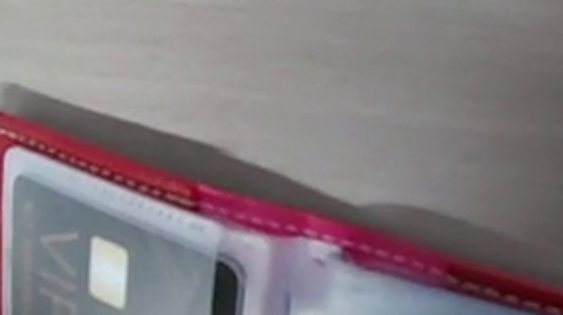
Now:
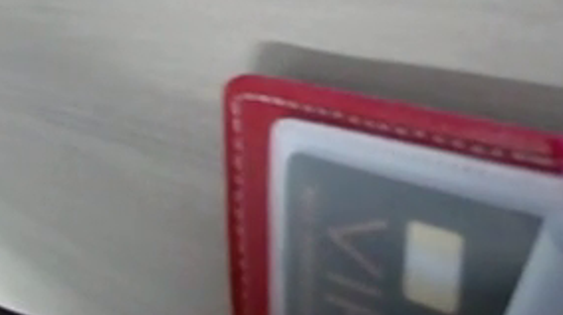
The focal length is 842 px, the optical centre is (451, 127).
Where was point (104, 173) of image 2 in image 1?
out of view
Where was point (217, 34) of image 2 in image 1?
out of view
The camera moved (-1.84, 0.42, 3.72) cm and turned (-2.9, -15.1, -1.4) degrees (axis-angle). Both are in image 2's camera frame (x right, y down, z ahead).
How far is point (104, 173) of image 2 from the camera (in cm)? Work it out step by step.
Same point in image 1: out of view, so can't triangulate
Depth ~ 16.4 cm
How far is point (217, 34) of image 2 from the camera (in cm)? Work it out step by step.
Same point in image 1: out of view, so can't triangulate
Depth ~ 13.8 cm
